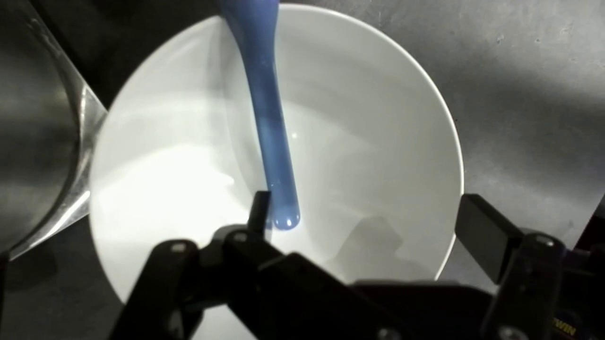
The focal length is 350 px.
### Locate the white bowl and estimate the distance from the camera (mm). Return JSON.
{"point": [378, 156], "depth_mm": 227}

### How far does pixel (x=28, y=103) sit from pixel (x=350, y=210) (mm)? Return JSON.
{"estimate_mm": 191}

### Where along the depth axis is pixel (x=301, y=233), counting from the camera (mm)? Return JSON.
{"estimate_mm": 244}

